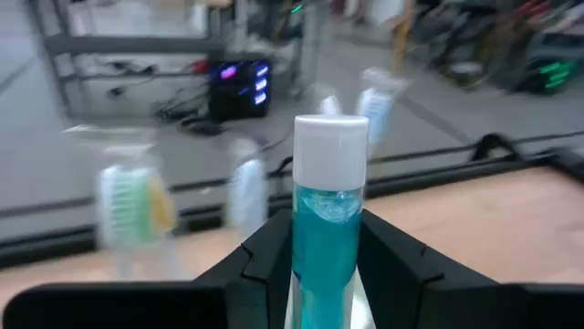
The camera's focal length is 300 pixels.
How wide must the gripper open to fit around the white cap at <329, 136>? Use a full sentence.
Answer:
The physical width of the white cap at <329, 136> comes out to 2.1 centimeters.
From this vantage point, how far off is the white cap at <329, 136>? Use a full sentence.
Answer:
The camera sees the white cap at <329, 136> at a depth of 8.0 centimeters.
